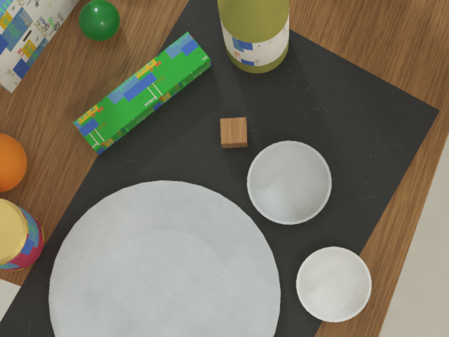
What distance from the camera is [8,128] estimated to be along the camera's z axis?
1.54m

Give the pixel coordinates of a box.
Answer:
(142, 93)

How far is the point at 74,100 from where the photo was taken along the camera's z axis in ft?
5.04

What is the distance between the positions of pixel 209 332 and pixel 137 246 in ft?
0.43

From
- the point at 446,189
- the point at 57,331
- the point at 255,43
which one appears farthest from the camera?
the point at 446,189

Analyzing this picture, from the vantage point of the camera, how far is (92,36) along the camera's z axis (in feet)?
4.97

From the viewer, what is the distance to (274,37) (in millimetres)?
1387

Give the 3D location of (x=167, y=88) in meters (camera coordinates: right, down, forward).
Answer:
(-0.067, -0.093, 1.494)

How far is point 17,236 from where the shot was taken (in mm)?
1404

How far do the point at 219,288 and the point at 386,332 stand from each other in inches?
33.30

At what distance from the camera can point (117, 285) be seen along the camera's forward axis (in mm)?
1498

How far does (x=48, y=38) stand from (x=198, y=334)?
0.40 metres

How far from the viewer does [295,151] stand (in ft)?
4.92

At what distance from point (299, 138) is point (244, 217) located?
0.382ft

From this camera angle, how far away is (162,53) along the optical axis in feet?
4.92

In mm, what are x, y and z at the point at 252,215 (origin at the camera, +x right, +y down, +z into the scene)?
(33, 55, 1506)

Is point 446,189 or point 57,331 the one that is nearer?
point 57,331
